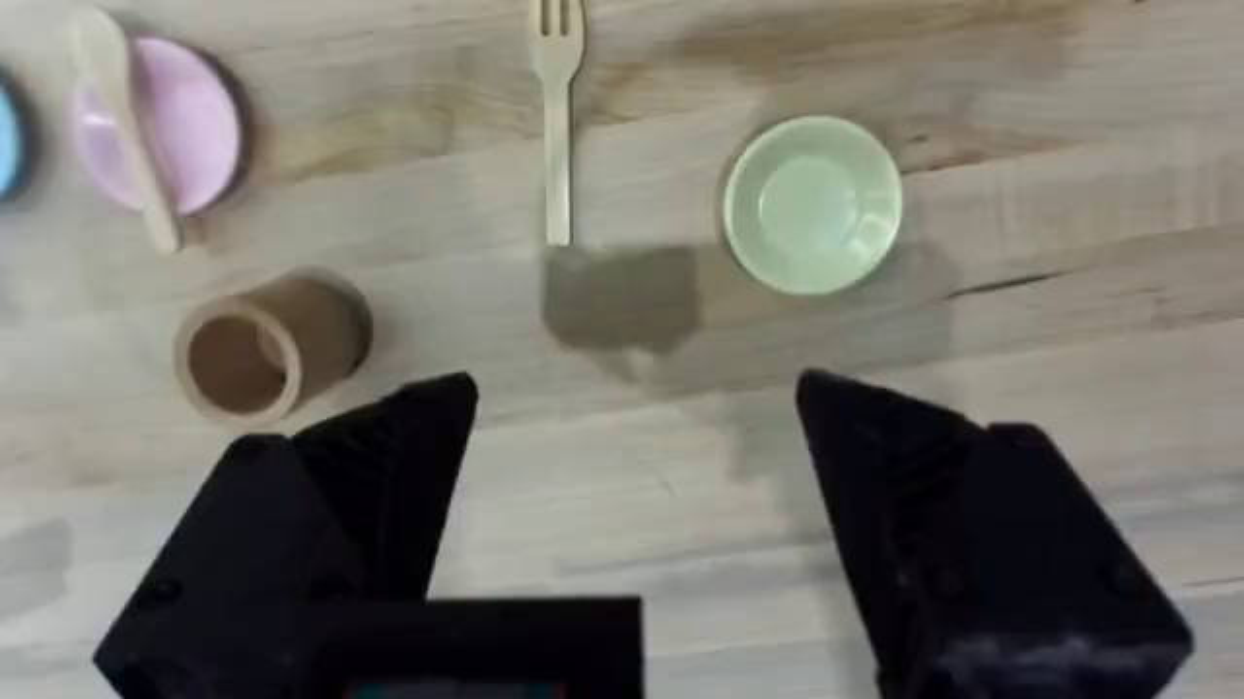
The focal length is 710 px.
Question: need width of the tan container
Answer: 55 millimeters or so.

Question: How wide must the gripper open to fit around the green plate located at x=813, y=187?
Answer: Best guess: 78 millimeters.

